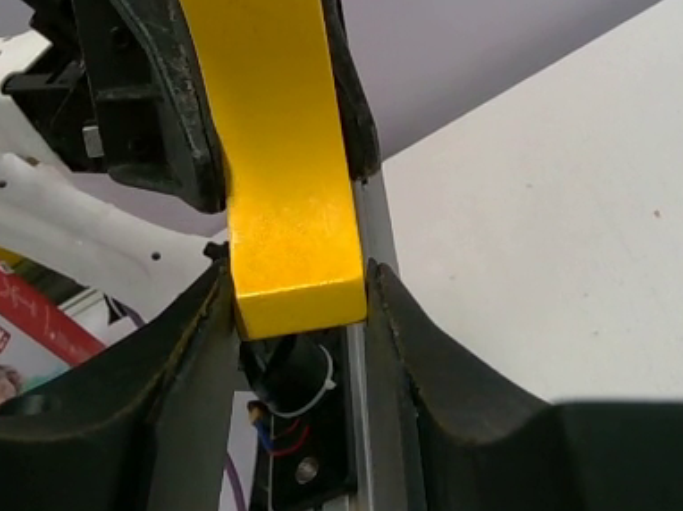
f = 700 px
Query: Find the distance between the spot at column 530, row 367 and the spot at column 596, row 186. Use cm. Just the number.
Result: 16.6
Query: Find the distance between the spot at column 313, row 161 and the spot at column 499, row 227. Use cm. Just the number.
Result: 47.3
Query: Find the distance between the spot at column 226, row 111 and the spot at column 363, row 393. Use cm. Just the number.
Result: 44.1
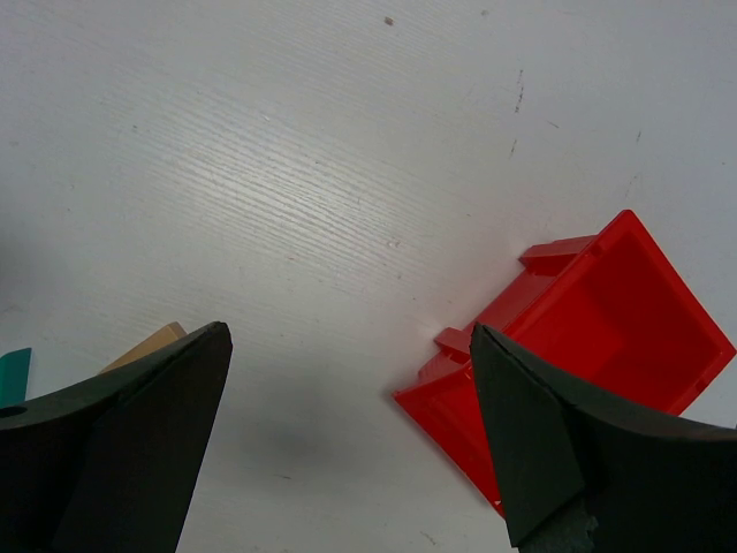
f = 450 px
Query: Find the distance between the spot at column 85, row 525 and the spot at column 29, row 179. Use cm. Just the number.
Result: 27.9
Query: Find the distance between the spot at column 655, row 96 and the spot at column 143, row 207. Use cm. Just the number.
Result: 39.4
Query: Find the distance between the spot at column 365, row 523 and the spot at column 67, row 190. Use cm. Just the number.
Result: 29.8
